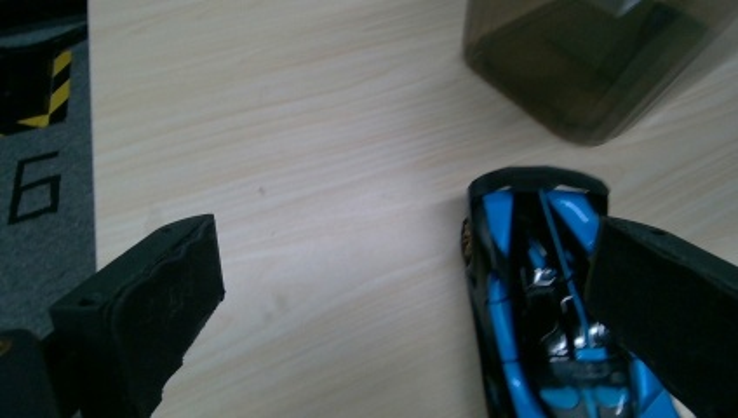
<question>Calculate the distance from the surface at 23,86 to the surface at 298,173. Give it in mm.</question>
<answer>around 1398 mm</answer>
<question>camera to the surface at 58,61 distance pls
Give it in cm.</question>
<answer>around 121.2 cm</answer>
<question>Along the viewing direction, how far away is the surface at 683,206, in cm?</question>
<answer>around 21.8 cm</answer>
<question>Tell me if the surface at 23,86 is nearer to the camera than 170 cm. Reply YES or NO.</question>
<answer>YES</answer>
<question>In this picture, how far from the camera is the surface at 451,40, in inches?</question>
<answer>around 11.5 in</answer>
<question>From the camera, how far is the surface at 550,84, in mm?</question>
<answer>around 223 mm</answer>
